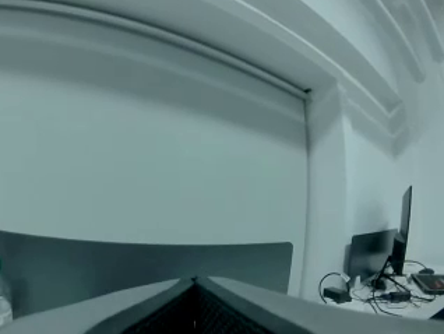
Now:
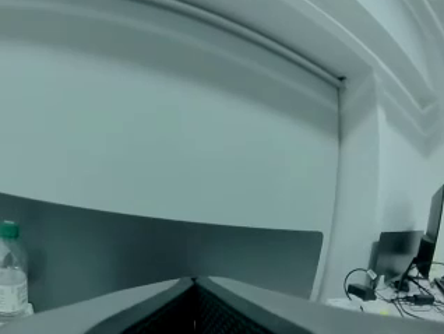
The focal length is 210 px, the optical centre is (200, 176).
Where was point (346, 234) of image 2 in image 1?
[318, 240]
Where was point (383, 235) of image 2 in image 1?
[355, 238]
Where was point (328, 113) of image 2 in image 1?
[295, 125]
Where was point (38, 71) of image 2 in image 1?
[10, 99]
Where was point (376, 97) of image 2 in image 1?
[341, 106]
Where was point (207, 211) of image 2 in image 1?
[181, 229]
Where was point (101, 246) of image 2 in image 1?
[79, 273]
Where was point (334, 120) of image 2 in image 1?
[301, 132]
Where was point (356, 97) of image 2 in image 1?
[322, 107]
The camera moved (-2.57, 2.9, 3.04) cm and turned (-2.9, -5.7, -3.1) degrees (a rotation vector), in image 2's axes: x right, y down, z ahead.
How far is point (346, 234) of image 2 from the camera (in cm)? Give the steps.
Same point in image 1: (318, 240)
Lens distortion: too large to triangulate
Depth by eye ≈ 88.0 cm
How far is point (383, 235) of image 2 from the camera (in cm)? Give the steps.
Same point in image 1: (355, 238)
Lens distortion: too large to triangulate
Depth by eye ≈ 70.6 cm
